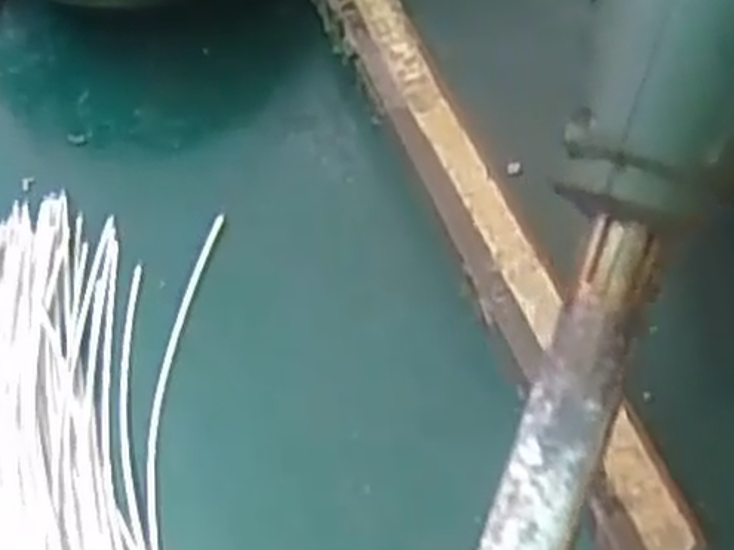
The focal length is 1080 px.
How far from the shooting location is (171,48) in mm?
323

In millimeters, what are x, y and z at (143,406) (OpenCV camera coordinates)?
(-56, 33, 271)

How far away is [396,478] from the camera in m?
0.264

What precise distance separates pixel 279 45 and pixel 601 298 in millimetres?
171

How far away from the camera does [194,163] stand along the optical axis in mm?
306

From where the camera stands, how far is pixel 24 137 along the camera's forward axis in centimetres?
30.7

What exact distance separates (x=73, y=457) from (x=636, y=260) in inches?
5.62

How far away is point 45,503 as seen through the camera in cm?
24.5

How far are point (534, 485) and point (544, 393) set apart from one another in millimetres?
15

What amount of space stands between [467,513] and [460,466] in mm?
11

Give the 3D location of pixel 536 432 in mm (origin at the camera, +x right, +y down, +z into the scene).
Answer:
(27, 25, 188)

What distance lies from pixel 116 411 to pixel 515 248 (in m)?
0.107

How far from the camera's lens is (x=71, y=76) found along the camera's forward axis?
31.9cm

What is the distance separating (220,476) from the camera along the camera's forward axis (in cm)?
26.3

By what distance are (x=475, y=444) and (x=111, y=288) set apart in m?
0.101

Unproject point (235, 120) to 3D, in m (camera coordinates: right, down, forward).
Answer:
(-0.039, -0.046, 0.316)

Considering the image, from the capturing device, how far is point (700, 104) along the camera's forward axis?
176 mm

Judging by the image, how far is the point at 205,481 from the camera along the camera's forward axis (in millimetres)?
262
